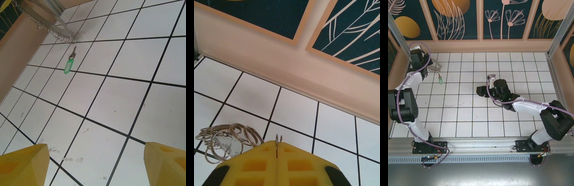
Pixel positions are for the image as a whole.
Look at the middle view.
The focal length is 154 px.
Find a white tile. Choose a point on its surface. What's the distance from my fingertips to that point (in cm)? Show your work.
Where the fingertips would meet: at (276, 149), depth ≈ 9.4 cm
White tile: at (293, 108), depth ≈ 34.9 cm
Forward = object depth - fingertip depth = 34.9 - 9.4 = 25.5 cm
Right of the fingertips ≈ 4.4 cm
Down from the fingertips ≈ -0.1 cm
Total distance = √(forward² + right² + down²) = √(25.5² + 4.4² + (-0.1)²) = 25.9 cm
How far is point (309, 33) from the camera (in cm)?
28.7
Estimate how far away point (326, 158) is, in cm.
29.9
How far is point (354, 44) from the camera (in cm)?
27.9
